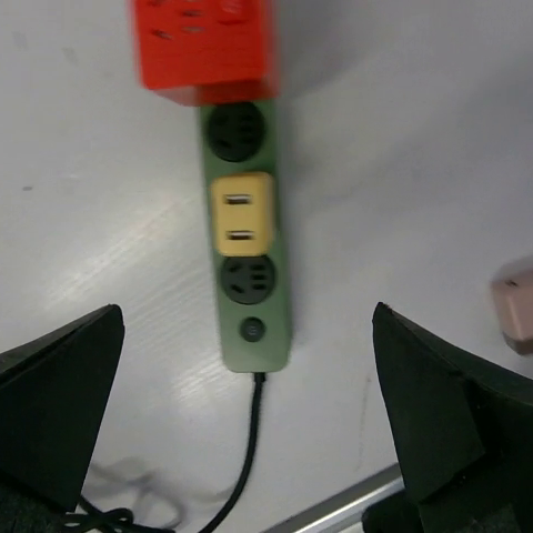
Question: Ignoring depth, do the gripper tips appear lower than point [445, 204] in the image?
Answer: Yes.

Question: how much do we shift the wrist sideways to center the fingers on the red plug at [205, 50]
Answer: Approximately 2 cm to the left.

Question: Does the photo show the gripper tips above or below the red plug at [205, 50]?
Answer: The gripper tips appear below the red plug at [205, 50] in the photo.

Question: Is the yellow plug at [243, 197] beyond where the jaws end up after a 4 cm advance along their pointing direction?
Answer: Yes.

